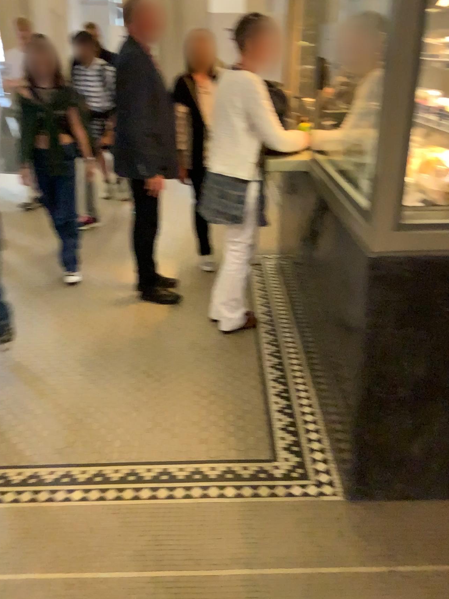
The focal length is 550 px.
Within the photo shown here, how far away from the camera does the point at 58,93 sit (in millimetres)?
3840

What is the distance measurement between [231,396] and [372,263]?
1.19 m

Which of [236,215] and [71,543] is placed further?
[236,215]

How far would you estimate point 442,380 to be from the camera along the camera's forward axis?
1.82m

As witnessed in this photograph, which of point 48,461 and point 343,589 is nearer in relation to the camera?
point 343,589

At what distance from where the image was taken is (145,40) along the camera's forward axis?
10.3ft

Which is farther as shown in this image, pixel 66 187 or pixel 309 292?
pixel 66 187

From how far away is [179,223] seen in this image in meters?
4.71

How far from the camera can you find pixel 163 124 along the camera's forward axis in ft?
10.4

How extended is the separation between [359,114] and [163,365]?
62.1 inches

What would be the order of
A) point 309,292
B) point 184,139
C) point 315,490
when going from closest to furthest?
point 315,490 → point 309,292 → point 184,139

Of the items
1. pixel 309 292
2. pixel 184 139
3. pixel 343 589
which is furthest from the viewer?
pixel 184 139

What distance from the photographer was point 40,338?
3149mm

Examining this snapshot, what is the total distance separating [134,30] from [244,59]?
85cm

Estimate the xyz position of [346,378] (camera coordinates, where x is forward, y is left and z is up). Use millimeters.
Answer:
(1889, -414, -267)

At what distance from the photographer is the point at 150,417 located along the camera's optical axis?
248 centimetres

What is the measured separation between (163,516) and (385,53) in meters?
1.61

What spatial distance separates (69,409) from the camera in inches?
99.6

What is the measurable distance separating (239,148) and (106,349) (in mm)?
1286

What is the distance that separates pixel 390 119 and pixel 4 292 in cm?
206

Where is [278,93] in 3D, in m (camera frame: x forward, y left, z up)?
(2.80, -0.27, 1.04)

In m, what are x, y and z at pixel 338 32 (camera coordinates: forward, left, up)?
(2.51, -0.51, 1.20)

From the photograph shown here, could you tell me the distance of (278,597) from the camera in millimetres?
1656
